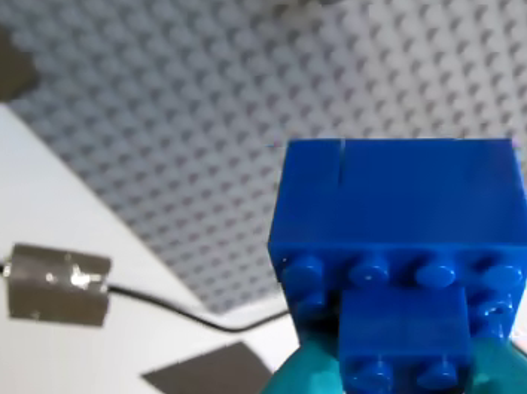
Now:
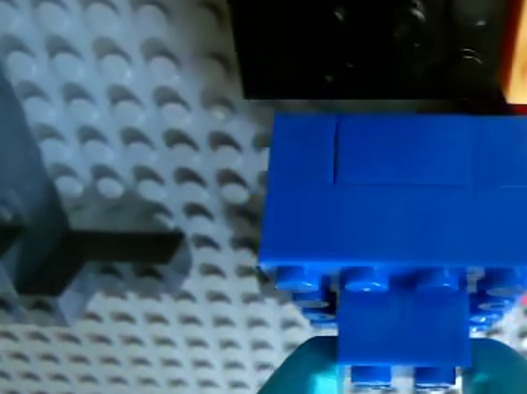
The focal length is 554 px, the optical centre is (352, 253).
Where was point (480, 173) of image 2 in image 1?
moved
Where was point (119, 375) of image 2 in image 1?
[376, 100]
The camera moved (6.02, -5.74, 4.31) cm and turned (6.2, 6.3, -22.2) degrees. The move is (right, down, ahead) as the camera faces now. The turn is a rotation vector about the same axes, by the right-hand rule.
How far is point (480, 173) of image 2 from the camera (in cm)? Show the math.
In image 1: it moved, so can't triangulate
Depth ~ 7.0 cm
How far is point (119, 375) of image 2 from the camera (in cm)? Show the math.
In image 1: (376, 100)
Lens distortion: small
With the camera's turn undone = (376, 100) rotated by (-6.2, -6.3, 22.2) degrees = (360, 170)
Disparity in x = 360 - 119 = 241 px
Pixels from centre = 360 - 352 = 8 px
Depth = (focal length * move right - pixels from centre * move ahead) / disparity = (554 * 6.02 - 8 * 4.31) / 241 = (3335.08 - 34.48) / 241 = 3300.6 / 241 = 13.7 cm
